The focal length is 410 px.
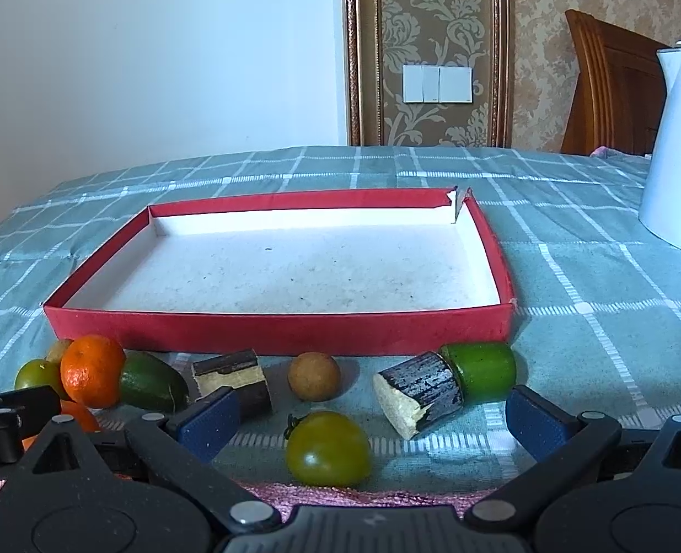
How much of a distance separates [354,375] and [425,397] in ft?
0.201

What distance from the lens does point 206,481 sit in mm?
64

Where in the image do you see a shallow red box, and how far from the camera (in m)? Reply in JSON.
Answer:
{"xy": [279, 331], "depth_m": 0.222}

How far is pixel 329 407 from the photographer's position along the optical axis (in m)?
0.203

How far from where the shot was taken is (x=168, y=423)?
0.092 meters

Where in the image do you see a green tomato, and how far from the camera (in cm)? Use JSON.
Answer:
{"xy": [328, 448], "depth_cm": 15.1}

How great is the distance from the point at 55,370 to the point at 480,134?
3.270 ft

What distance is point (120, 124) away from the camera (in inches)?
33.27

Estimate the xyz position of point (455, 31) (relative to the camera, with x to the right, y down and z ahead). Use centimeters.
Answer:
(25.4, -57.5, 81.2)

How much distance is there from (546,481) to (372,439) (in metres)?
0.134

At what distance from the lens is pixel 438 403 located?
0.170 meters

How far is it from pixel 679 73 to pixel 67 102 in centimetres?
115.8

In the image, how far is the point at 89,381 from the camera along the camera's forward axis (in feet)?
0.625

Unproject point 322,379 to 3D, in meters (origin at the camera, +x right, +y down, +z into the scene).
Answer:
(-0.009, 0.051, 0.199)

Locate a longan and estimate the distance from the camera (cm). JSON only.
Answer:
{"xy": [314, 377], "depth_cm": 19.9}

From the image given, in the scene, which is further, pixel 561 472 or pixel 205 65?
pixel 205 65

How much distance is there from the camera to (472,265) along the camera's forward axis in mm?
309

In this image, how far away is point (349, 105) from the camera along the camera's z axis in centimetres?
85.2

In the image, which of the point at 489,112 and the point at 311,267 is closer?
the point at 311,267

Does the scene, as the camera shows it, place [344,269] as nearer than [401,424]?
No
